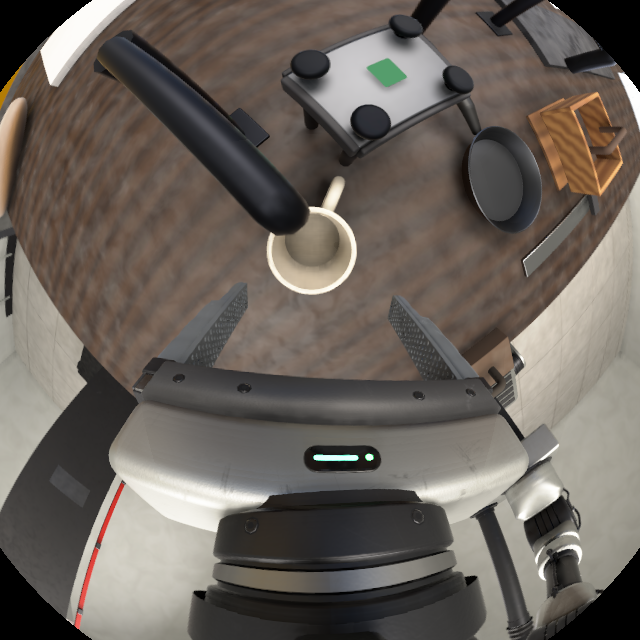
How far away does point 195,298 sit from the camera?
0.977ft

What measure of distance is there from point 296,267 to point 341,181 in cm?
10.8

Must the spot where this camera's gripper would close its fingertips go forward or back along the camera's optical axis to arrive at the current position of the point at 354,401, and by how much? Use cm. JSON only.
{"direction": "back", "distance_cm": 13.7}

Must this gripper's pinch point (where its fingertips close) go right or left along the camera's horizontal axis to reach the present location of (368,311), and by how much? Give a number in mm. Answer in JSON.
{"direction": "right", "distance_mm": 65}

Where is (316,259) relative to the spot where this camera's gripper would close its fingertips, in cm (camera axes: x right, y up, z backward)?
(-0.4, 5.5, -6.7)

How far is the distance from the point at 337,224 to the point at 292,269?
6.6 centimetres

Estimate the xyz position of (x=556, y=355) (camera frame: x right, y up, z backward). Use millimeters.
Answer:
(2220, -333, -1409)

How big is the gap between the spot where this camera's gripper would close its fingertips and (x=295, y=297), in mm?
100

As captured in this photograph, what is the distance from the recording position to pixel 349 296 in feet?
0.995

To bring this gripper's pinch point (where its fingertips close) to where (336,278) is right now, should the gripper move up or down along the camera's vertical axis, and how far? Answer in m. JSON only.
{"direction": "up", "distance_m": 0.020}

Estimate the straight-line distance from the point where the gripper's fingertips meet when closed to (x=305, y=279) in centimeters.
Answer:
3.7

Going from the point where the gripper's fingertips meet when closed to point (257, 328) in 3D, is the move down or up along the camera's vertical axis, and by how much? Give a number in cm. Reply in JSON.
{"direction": "down", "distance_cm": 2.9}

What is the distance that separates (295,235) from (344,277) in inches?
3.88

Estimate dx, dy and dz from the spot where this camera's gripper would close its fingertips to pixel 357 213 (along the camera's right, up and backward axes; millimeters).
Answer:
(44, 108, -49)

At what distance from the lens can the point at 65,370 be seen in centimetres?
137.4

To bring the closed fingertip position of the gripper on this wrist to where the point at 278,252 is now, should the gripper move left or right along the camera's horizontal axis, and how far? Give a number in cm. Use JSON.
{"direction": "left", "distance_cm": 4.1}

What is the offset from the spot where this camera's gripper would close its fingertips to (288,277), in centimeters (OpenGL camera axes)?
(-2.9, 2.2, -0.7)

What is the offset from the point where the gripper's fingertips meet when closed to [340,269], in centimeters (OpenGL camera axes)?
(1.9, 3.0, -1.1)

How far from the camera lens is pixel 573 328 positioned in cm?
128.8

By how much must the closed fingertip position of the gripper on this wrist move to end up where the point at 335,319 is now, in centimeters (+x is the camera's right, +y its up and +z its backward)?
(2.1, -1.6, -11.0)
